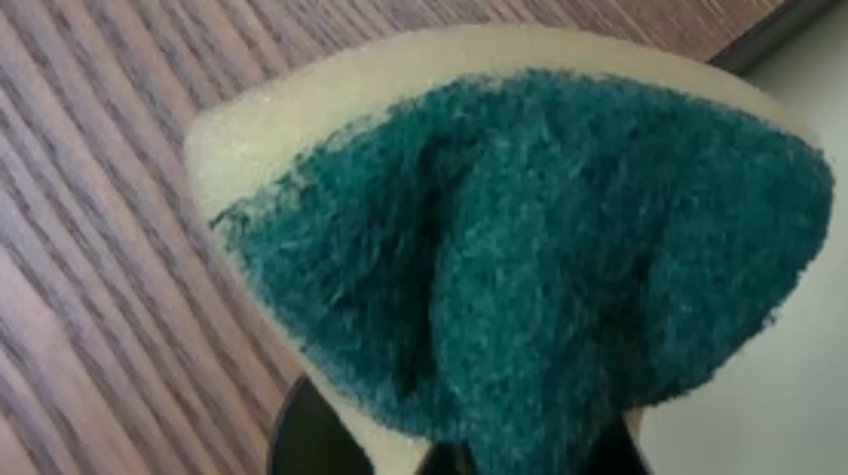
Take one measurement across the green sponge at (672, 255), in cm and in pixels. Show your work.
True size ≈ 4.3 cm
Edges: (399, 429), (820, 161)
Size in the image = √((820 - 399)² + (429 - 161)²) = 499 px
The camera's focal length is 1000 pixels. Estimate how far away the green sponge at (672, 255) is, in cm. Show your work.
Depth = focal length · true size / size in the image = 1000 · 4.3 / 499 = 8.6 cm
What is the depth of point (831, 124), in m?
0.199
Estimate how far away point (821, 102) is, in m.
0.199
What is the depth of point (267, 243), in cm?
7.8
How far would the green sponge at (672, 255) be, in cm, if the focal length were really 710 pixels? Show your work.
Depth = focal length · true size / size in the image = 710 · 4.3 / 499 = 6.1 cm
